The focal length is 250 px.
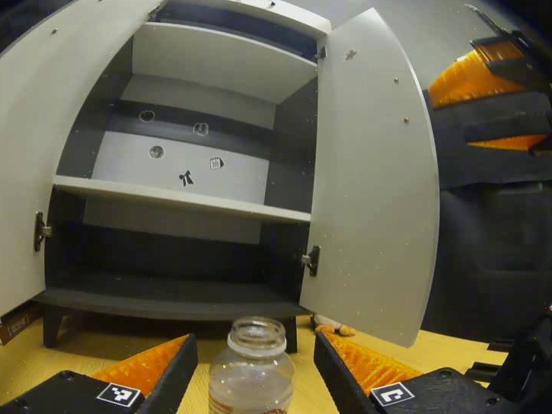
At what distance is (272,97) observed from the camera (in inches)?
26.81

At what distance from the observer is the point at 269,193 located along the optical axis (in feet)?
2.113

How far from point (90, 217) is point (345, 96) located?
0.620 meters

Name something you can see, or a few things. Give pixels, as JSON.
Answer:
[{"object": "clear bottle", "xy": [252, 397]}, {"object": "plush toy", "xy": [333, 327]}]

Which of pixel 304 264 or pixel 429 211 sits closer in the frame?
pixel 429 211

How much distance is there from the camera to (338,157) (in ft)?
1.360

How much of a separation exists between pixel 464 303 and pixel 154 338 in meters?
1.157

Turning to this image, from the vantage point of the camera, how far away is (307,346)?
1.536 feet

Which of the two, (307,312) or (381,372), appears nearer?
(381,372)

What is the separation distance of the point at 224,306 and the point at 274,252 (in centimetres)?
20.6

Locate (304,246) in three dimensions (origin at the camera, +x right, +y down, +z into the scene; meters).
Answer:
(0.055, 0.085, 0.469)

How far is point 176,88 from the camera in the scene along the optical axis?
1.888ft

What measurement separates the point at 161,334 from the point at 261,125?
0.668m

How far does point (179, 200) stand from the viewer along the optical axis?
1.124 ft

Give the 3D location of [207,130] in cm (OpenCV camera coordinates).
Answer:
(-17.9, -23.6, 61.5)

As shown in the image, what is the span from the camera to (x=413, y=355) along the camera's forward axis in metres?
0.391

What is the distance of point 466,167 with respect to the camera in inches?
33.99

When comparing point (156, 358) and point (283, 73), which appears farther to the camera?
point (283, 73)
